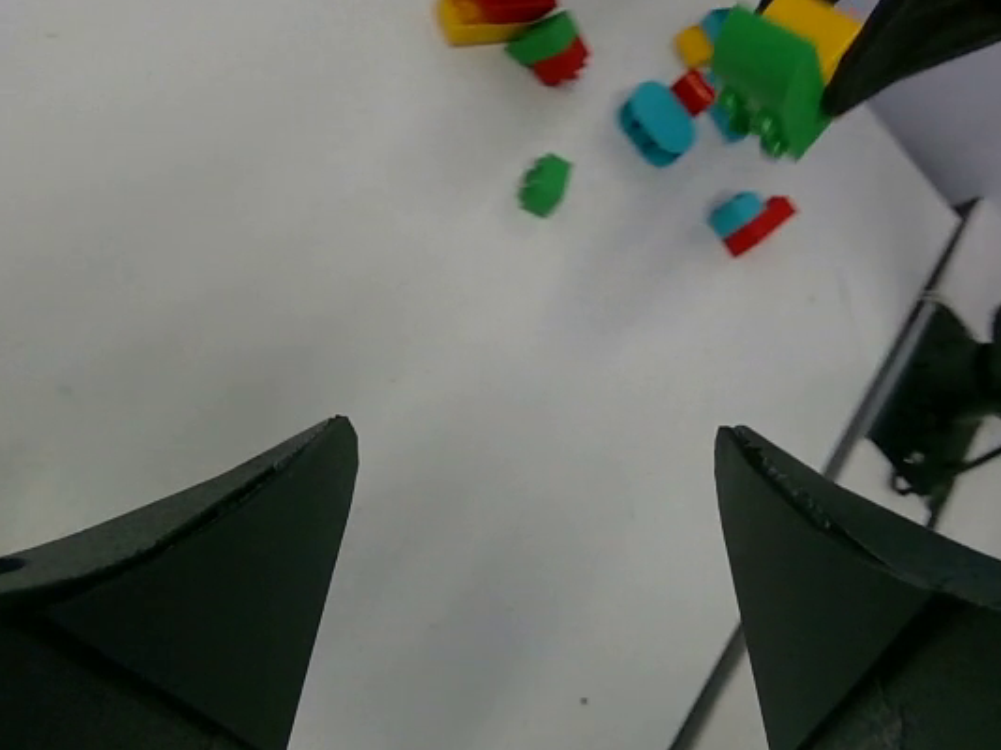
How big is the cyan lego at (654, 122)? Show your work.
Real span ~ 6.2 cm
Endpoints: (631, 93), (682, 155)
Span in the image = sqrt((682 - 631)**2 + (155 - 93)**2) = 80 px
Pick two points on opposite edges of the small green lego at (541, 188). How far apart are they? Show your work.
Real span ~ 4.4 cm
Endpoints: (529, 213), (558, 155)
Span in the image = sqrt((558 - 529)**2 + (213 - 155)**2) = 65 px
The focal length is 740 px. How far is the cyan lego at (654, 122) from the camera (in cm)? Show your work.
Depth = focal length * real span / span in the image = 740 * 6.2 / 80 = 57.4 cm
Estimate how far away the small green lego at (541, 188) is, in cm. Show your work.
Depth = focal length * real span / span in the image = 740 * 4.4 / 65 = 50.1 cm
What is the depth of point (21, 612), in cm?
6.0
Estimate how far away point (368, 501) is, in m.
0.410
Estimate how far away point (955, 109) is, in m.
0.768
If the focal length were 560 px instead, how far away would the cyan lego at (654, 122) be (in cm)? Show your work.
Depth = focal length * real span / span in the image = 560 * 6.2 / 80 = 43.4 cm
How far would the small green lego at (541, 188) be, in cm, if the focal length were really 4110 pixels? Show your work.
Depth = focal length * real span / span in the image = 4110 * 4.4 / 65 = 278.2 cm
